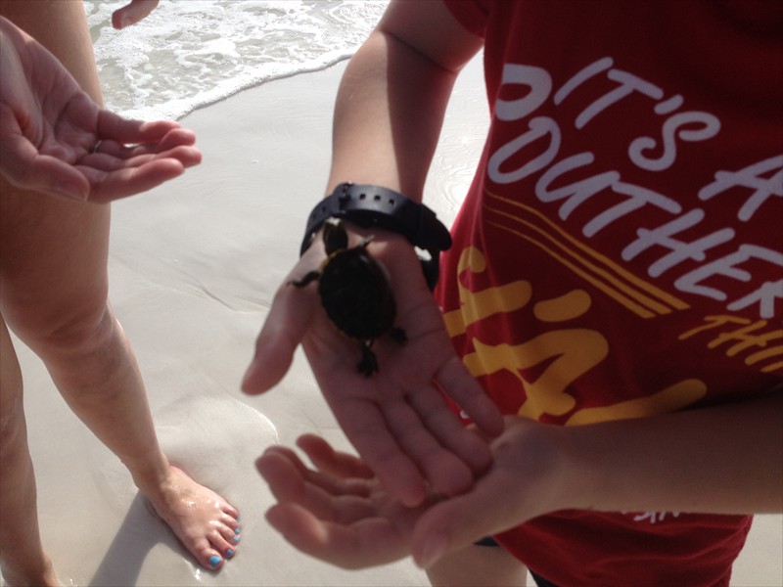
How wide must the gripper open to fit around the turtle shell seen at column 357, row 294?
It measures about 44 mm.
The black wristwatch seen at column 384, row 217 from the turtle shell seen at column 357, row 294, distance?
About 64 mm.
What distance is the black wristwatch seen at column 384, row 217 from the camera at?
Approximately 520 mm.
